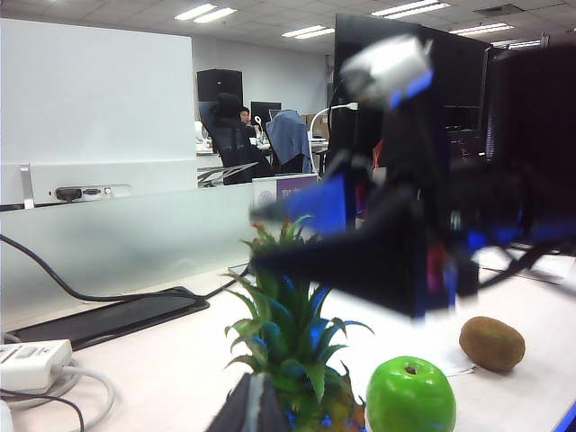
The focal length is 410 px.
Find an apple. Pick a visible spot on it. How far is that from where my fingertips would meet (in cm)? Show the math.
Where the fingertips would meet: at (255, 380), depth ≈ 9.5 cm
Apple: at (409, 395), depth ≈ 34.2 cm
Forward = object depth - fingertip depth = 34.2 - 9.5 = 24.7 cm
Right of the fingertips ≈ 10.3 cm
Down from the fingertips ≈ 11.1 cm
Straight-line distance = √(forward² + right² + down²) = √(24.7² + 10.3² + 11.1²) = 29.0 cm
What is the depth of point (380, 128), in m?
1.17
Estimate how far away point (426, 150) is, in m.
0.22
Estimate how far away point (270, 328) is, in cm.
22.9
